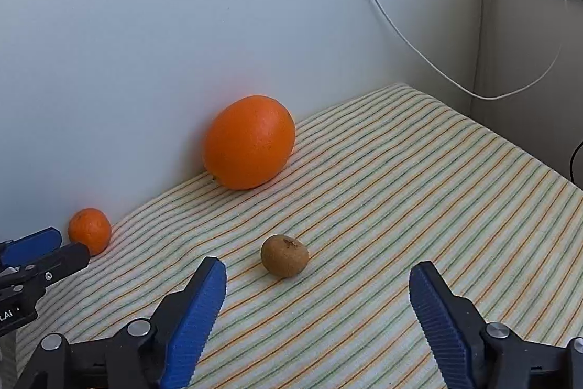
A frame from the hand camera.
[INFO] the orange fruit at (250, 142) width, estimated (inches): 2.8
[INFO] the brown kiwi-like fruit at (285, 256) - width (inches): 1.1
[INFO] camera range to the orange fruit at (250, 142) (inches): 8.6
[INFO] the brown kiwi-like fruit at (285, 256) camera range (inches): 7.0
